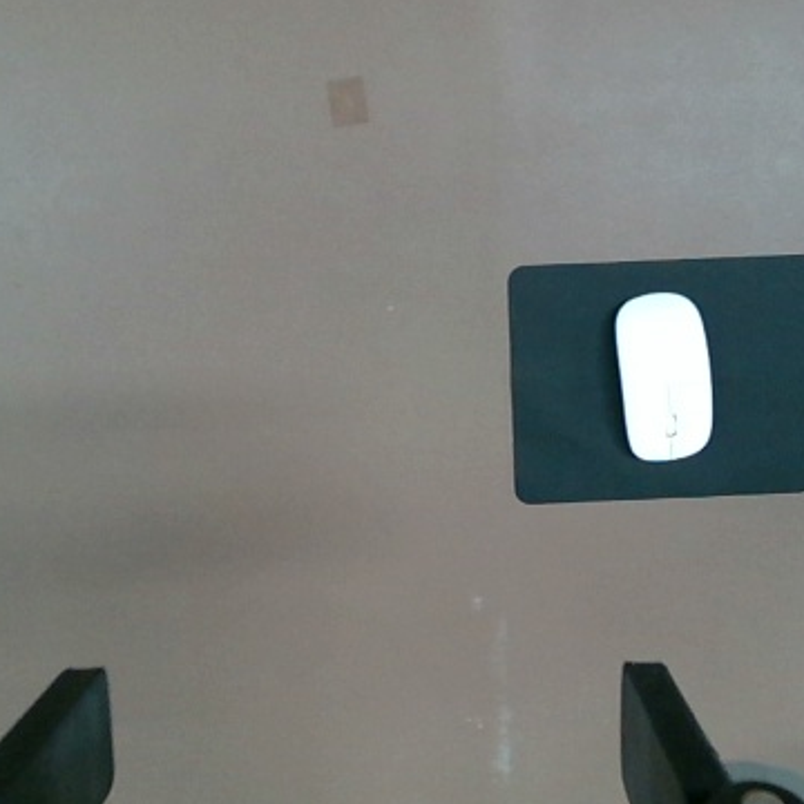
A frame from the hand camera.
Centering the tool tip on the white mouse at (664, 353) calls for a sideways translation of 0.169 metres right.
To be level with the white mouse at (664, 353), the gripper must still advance 0.415 metres.
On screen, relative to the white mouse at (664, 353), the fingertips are lower.
